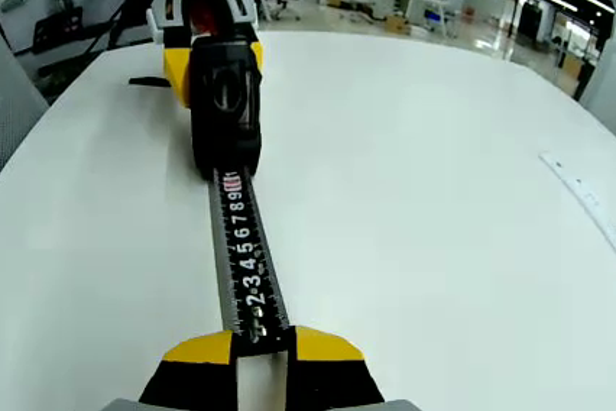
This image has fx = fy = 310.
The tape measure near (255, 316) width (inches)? around 1.0 inches
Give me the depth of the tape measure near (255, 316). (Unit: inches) around 4.6 inches
